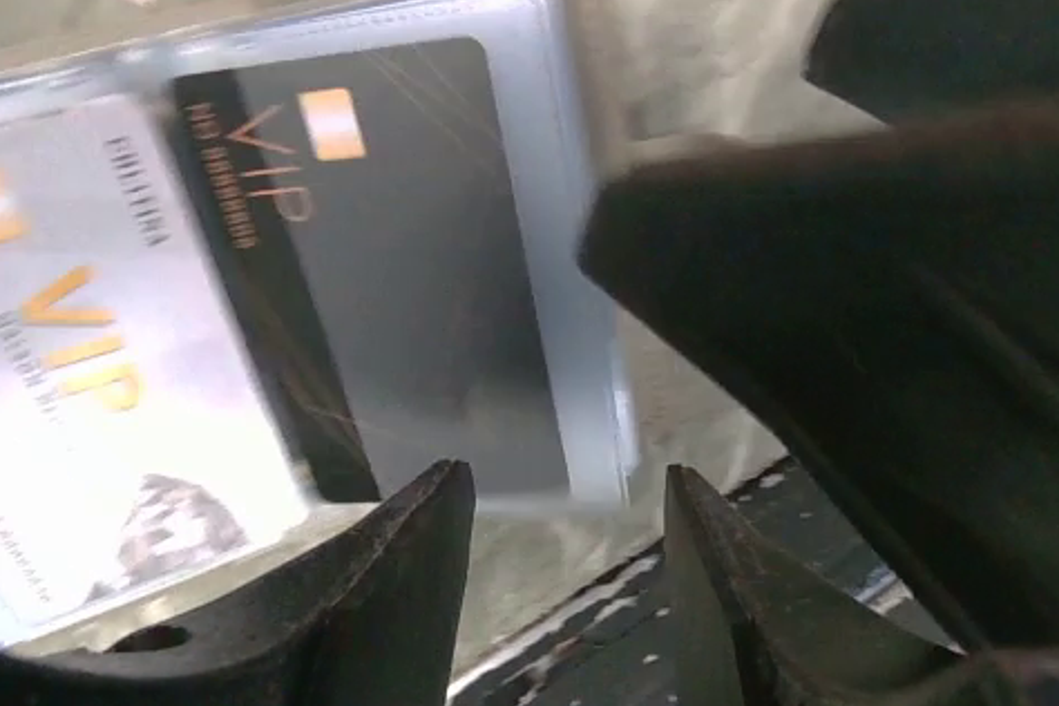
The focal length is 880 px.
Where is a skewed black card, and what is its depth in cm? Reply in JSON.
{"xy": [351, 193], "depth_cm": 15.0}
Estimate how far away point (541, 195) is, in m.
0.159
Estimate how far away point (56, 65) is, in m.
0.138
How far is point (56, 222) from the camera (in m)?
0.139
